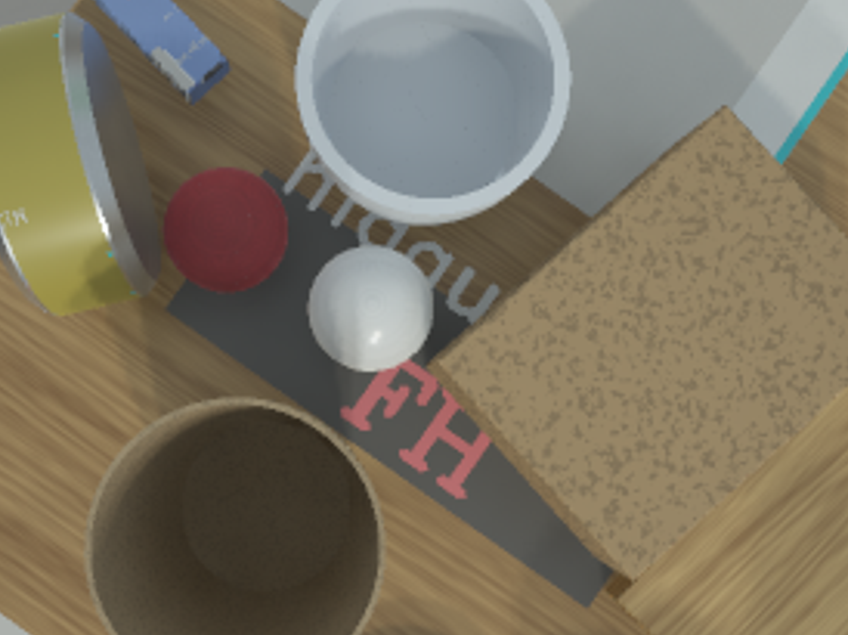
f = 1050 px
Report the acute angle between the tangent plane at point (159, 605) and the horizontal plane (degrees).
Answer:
87°
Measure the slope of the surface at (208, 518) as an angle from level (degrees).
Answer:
0°
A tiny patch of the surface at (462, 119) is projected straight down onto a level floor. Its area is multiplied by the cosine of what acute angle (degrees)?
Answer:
0°
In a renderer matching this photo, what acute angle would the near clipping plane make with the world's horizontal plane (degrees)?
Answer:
6°
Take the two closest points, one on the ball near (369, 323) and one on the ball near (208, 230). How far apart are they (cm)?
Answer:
1.3 cm
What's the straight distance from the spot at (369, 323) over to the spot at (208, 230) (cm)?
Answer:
5.6 cm
